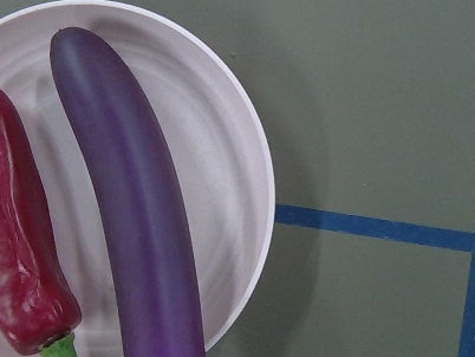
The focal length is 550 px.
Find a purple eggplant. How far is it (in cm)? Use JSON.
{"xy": [138, 235], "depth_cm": 24.7}
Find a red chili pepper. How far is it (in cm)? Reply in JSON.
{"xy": [8, 235], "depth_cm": 26.7}
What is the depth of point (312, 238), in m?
0.290
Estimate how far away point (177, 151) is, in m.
0.293
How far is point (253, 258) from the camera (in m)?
0.271
